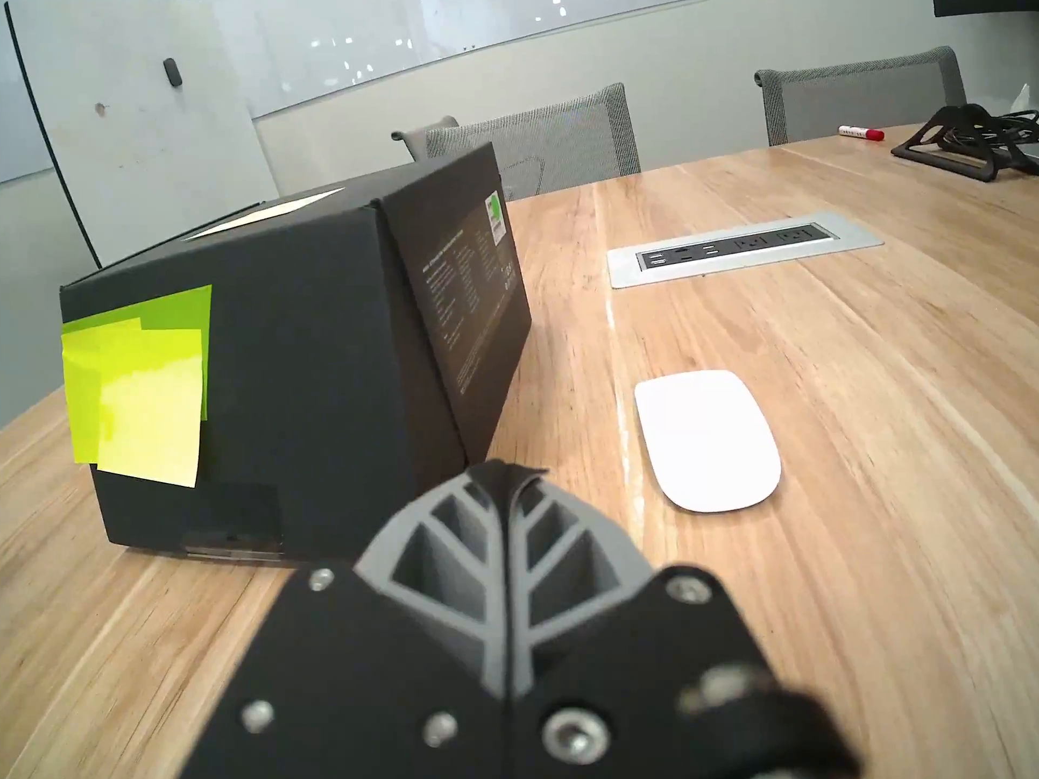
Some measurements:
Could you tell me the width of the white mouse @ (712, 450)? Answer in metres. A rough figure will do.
About 0.06 m
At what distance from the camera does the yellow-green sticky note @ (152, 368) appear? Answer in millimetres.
About 249 mm
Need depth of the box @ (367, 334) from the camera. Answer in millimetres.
About 217 mm
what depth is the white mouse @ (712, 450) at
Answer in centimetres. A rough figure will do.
About 24 cm
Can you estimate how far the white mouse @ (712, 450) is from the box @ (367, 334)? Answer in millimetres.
About 164 mm
